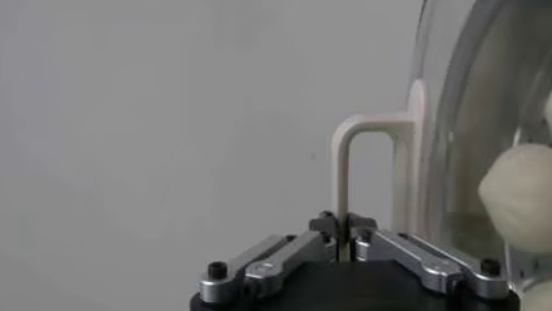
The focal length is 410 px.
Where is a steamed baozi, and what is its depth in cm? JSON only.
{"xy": [528, 191], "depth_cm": 26.7}
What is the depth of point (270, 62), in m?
0.553
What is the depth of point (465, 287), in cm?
15.7
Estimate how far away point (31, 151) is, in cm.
60.6
